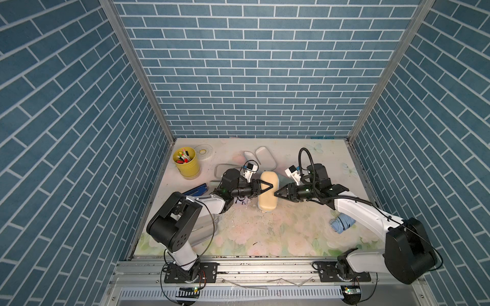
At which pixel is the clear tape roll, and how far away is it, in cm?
(203, 152), 116.5 cm
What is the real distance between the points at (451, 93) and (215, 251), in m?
1.060
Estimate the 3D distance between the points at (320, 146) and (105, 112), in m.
1.111
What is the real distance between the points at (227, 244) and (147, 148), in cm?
64.5
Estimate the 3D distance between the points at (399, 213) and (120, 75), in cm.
138.0
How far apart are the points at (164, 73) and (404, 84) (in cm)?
111.8
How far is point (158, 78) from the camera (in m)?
0.955
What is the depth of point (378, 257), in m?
0.509
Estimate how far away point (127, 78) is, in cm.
83.8
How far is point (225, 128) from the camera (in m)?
1.206
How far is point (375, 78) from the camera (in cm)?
95.6
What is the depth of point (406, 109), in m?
0.823
